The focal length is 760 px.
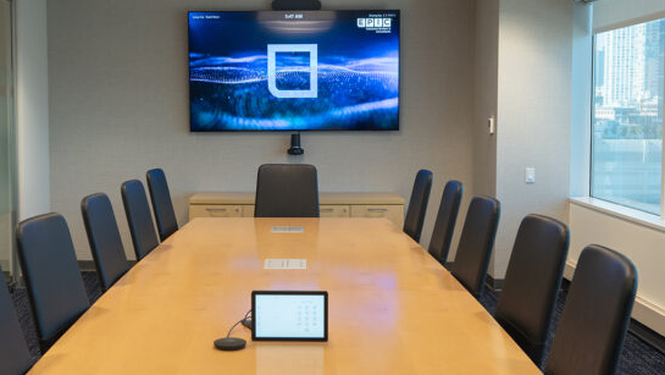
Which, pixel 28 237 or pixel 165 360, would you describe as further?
pixel 28 237

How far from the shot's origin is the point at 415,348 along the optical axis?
238cm

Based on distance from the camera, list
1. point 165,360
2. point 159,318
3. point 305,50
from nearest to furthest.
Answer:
point 165,360 < point 159,318 < point 305,50

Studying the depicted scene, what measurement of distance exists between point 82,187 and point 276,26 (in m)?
2.46

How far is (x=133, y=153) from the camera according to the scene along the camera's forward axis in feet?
24.2

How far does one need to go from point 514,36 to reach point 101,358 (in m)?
5.26

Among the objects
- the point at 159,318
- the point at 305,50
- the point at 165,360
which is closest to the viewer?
the point at 165,360

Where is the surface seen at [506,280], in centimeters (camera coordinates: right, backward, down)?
(71, -319, 37)

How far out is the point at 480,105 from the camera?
7230 mm

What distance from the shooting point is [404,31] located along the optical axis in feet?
24.2

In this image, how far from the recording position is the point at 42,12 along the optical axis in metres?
7.06

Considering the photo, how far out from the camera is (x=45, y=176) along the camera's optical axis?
7.23 meters

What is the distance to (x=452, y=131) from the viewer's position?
24.7 feet

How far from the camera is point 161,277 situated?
333 centimetres

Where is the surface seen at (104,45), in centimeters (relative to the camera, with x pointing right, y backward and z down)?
(-221, -724, -137)

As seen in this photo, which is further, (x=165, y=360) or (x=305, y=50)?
(x=305, y=50)

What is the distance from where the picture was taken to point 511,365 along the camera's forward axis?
7.31 feet

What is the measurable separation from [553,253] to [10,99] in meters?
5.24

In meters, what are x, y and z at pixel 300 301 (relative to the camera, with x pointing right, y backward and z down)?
(-0.10, -2.45, 0.36)

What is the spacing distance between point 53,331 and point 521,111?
15.9 feet

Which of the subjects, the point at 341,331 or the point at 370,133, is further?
the point at 370,133

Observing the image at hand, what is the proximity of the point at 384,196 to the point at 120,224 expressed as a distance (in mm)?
2637

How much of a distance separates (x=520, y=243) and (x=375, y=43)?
179 inches
